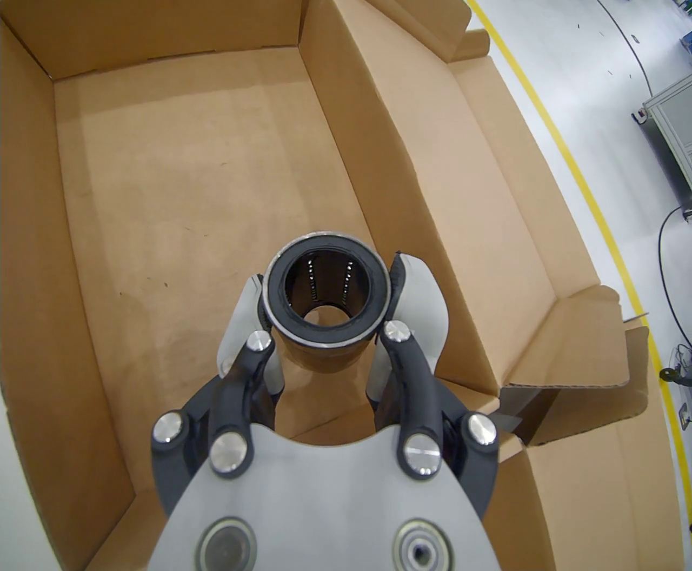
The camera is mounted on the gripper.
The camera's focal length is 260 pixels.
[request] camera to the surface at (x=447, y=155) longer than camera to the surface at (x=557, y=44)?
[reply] No
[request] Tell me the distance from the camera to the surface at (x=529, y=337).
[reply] 178 mm
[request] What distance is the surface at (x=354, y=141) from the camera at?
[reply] 194 mm
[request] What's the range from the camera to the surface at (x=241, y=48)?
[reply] 214 mm
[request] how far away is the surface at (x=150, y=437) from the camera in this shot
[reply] 150 mm
